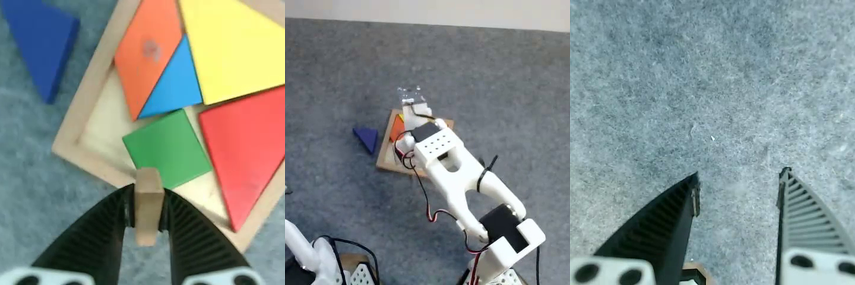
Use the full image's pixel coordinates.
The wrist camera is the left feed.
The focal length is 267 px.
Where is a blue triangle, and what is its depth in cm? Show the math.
Position in the image: (40, 41)
Edges: (20, 53), (79, 27)
Size in pixels = √((79 − 20)² + (53 − 27)²) = 64 px
Physical size ≈ 3.3 cm
Depth = focal length × physical size / size in pixels = 267 × 3.3 / 64 = 13.8 cm
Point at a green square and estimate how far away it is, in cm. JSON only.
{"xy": [167, 148], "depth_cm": 14.1}
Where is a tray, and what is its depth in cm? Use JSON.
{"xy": [86, 98], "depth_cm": 14.2}
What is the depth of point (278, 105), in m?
0.132
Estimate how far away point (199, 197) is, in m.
0.152
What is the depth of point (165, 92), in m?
0.136
